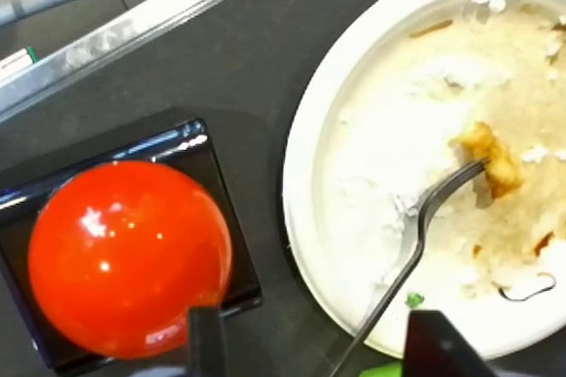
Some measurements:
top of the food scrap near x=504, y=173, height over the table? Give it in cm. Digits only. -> 2.7
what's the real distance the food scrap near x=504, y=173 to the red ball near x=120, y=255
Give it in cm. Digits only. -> 22.6
